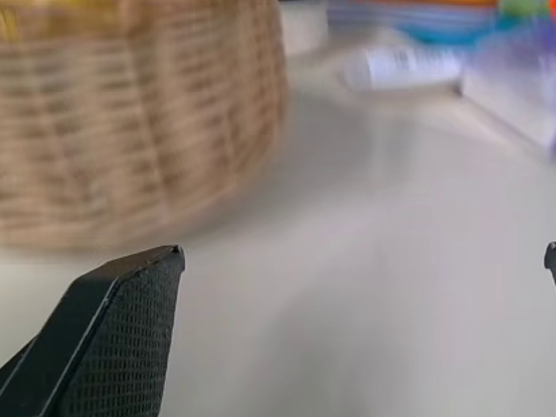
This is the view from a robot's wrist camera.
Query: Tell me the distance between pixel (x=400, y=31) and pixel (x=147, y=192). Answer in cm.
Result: 36.8
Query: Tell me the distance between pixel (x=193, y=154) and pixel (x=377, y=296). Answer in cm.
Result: 9.5
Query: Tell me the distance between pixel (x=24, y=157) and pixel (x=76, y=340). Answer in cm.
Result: 15.2
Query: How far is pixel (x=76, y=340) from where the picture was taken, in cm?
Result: 6.5
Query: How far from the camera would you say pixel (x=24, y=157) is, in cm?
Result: 19.8
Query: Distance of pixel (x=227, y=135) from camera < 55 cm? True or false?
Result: true
